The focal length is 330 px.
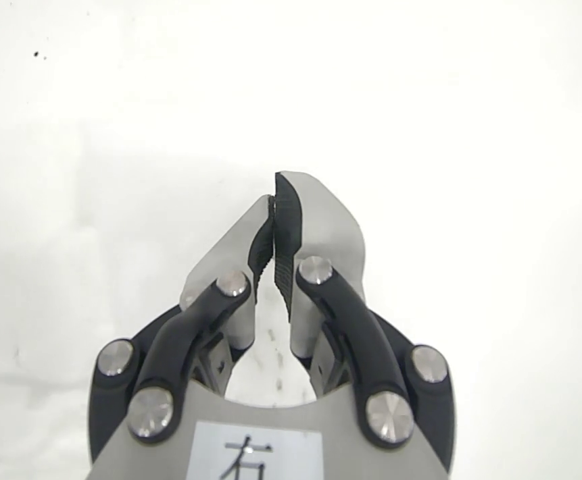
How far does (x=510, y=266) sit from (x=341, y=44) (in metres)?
0.162

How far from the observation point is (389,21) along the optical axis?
0.158 m

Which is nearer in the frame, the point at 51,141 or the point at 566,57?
the point at 51,141

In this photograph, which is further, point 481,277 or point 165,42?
point 481,277

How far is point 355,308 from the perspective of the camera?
73mm

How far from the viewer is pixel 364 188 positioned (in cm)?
17.2

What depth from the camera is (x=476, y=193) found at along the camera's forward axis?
188 millimetres

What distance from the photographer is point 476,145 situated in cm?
18.2

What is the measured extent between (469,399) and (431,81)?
0.627 ft

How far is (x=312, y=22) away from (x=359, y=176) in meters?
0.083

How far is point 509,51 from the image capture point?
176mm

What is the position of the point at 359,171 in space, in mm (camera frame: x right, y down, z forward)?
(38, -37, 170)

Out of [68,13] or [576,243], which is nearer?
[68,13]

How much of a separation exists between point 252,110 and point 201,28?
47 mm

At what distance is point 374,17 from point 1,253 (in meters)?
0.225

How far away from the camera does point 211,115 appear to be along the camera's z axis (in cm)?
14.9

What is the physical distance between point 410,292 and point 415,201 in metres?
0.051

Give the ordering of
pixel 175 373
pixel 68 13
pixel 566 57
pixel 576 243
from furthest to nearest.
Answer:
1. pixel 576 243
2. pixel 566 57
3. pixel 68 13
4. pixel 175 373

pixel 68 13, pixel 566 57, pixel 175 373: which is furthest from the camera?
pixel 566 57

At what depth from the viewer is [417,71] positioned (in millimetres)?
167

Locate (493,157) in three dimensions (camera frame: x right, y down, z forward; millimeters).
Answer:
(117, -47, 186)

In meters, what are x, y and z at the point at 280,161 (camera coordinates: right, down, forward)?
(-0.004, -0.041, 0.160)

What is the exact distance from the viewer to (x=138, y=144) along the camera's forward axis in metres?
0.144
